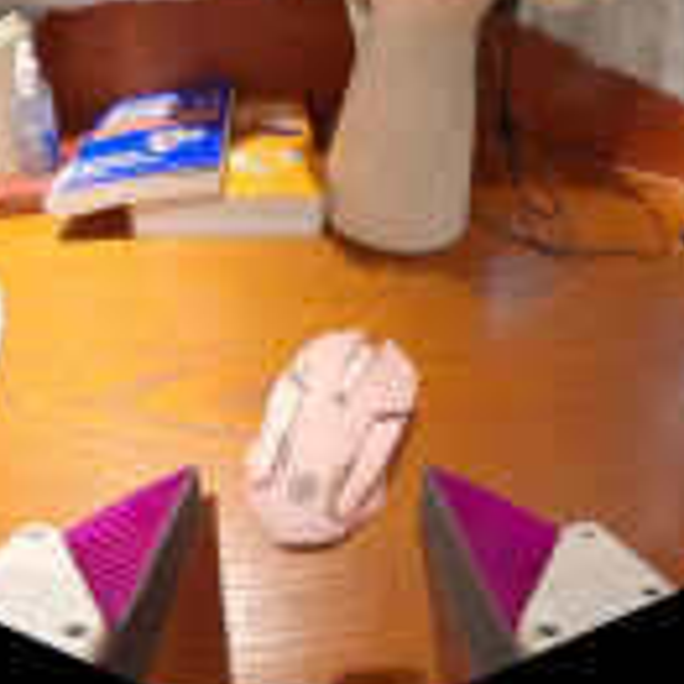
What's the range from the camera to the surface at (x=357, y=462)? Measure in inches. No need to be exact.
Somewhere near 8 in.
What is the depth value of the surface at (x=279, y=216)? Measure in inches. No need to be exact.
Estimated at 13 in.
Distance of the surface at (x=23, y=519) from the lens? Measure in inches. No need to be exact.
Estimated at 7 in.
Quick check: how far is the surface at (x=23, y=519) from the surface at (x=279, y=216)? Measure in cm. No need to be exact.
Best guess: 27 cm.
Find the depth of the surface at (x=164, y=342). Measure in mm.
268 mm or so.
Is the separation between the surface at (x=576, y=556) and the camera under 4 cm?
No
